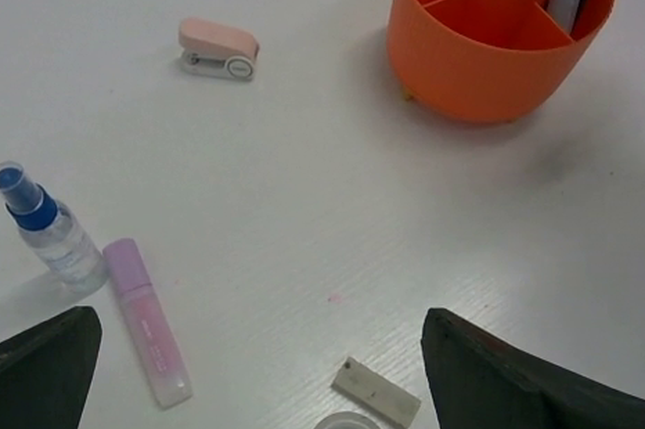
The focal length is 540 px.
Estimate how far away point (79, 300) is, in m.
0.371
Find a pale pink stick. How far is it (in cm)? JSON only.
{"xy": [147, 341], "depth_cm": 35.2}
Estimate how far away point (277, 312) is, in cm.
36.9
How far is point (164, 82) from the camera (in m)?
0.451
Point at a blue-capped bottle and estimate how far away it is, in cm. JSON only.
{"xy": [51, 231], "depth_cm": 29.9}
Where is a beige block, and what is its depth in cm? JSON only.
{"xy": [375, 393], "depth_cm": 34.1}
